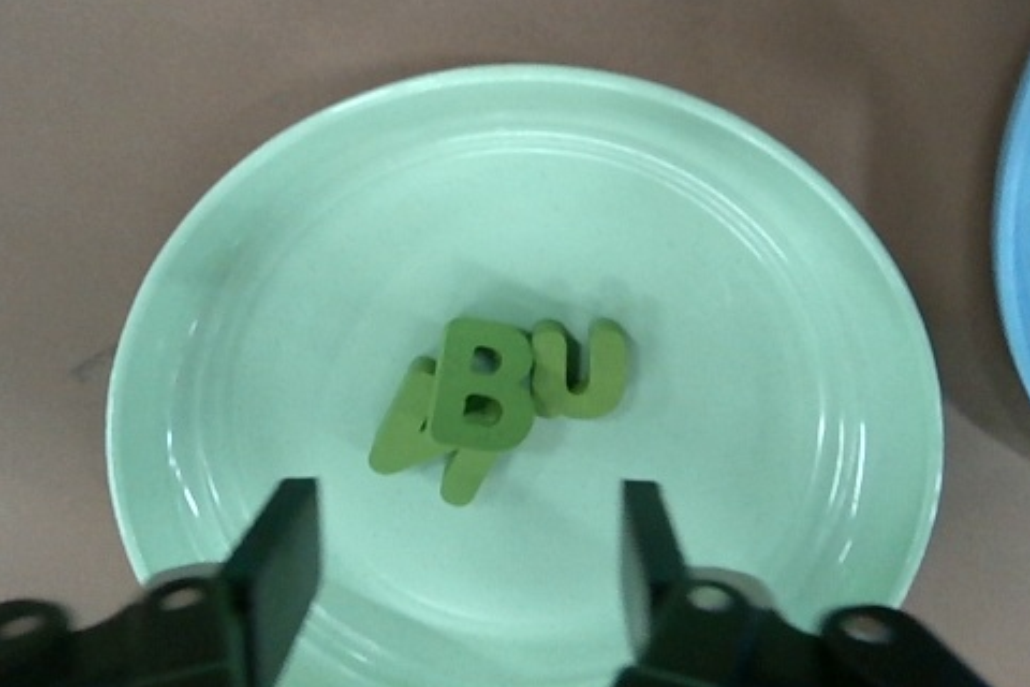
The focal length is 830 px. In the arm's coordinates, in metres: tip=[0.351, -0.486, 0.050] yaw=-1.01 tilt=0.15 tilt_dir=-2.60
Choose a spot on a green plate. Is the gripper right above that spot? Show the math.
Green plate: at (501, 194)
Where the gripper would land: (477, 457)
Gap right in the picture ≈ 0.007 m
Gap up in the picture ≈ 0.063 m
Picture right, in the arm's axes = (cos(yaw), sin(yaw)) = (cos(-1.01), sin(-1.01)) = (0.532, -0.847)
Picture up, in the arm's axes = (-sin(yaw), cos(yaw)) = (0.847, 0.532)
Move = gap right · picture right + gap up · picture up = 0.007 · (0.532, -0.847) + 0.063 · (0.847, 0.532) = (0.057, 0.028) m
Target = tip + move = (0.351, -0.486) + (0.057, 0.028) = (0.408, -0.458) m
Length of the move = √(0.057² + 0.028²) = 0.064 m
Lined up (within 0.02 m)? 0.064 ≥ 0.02, so no
